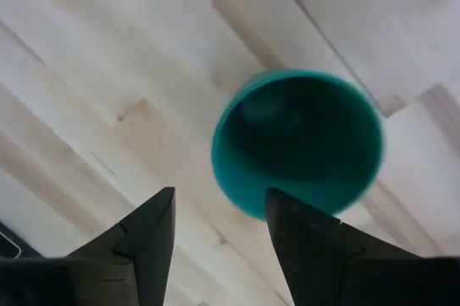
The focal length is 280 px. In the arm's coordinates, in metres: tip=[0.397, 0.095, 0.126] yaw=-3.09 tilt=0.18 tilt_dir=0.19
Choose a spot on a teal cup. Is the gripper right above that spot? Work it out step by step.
Teal cup: pixel (267, 131)
Going straight down, the gripper lands at: (242, 118)
Gap right in the picture: about 0.020 m
Gap up in the picture: about -0.011 m
Picture right, in the arm's axes = (cos(yaw), sin(yaw)) = (cos(-3.09), sin(-3.09)) = (-0.999, -0.052)
Picture up, in the arm's axes = (-sin(yaw), cos(yaw)) = (0.052, -0.999)
Move = gap right * picture right + gap up * picture up = 0.020 * (-0.999, -0.052) + (-0.011) * (0.052, -0.999) = (-0.021, 0.010) m
Goal = tip + move = (0.397, 0.095) + (-0.021, 0.010) = (0.376, 0.105) m
Distance to move = sqrt((-0.021)^2 + 0.010^2) = 0.023 m
Lined up (within 0.02 m)? 0.023 >= 0.02, so no
